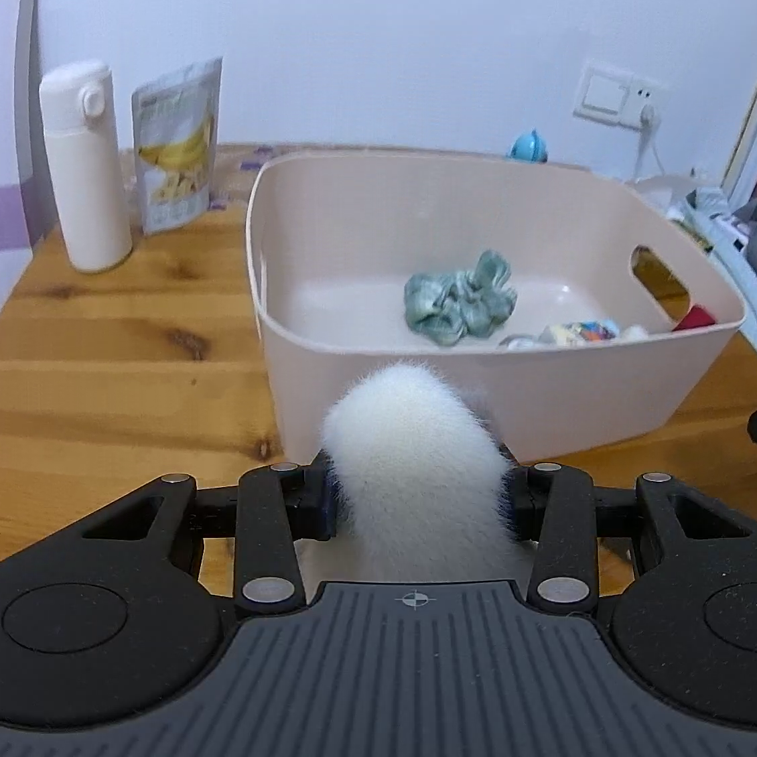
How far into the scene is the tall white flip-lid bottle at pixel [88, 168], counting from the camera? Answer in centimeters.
Depth: 32.4 cm.
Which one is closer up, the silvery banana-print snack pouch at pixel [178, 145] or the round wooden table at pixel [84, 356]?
The round wooden table.
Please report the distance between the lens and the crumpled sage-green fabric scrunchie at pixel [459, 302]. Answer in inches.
Roughly 15.0 in from the viewpoint.
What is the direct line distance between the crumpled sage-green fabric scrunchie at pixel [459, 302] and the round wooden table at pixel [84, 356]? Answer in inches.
My estimate is 11.4 in.
